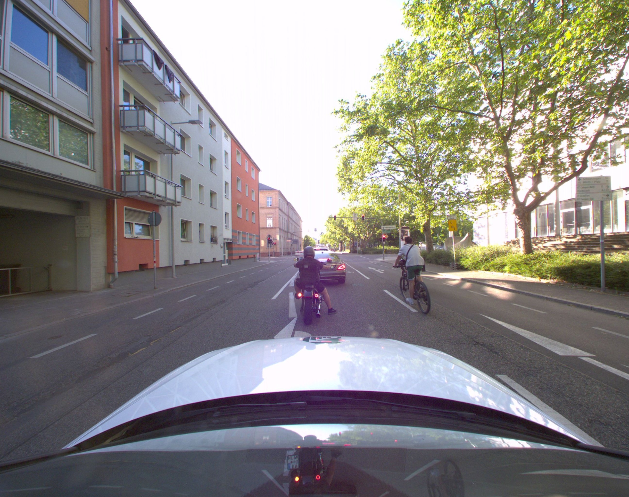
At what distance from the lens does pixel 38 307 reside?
6.62 m

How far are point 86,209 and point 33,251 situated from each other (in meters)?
2.76

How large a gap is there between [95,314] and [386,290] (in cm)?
859

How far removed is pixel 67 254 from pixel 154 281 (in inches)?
133

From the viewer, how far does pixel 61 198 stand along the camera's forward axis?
329 inches

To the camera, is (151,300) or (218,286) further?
(218,286)

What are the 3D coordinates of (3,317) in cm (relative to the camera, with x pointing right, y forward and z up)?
(-762, 569, -168)

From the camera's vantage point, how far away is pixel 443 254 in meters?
17.0

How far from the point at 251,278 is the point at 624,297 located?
45.7 ft

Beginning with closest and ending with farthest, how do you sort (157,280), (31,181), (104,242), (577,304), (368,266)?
(577,304)
(31,181)
(104,242)
(157,280)
(368,266)

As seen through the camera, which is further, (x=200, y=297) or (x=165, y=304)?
(x=200, y=297)

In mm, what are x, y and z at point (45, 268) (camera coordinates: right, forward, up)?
(-10548, 9091, -808)

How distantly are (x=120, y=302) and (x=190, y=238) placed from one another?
8.35 m

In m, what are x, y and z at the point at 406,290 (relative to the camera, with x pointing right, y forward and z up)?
(2.45, 6.57, -1.21)

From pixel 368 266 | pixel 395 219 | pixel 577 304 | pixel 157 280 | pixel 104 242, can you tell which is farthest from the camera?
pixel 395 219

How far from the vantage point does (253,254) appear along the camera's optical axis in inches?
1132

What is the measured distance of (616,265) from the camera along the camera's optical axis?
24.5ft

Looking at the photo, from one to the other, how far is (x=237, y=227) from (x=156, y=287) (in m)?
14.5

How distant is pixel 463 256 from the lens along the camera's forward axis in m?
14.8

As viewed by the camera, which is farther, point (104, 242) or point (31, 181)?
point (104, 242)

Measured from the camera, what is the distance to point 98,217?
9.18 m

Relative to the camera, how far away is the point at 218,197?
19409 mm

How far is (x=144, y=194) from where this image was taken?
10052 millimetres
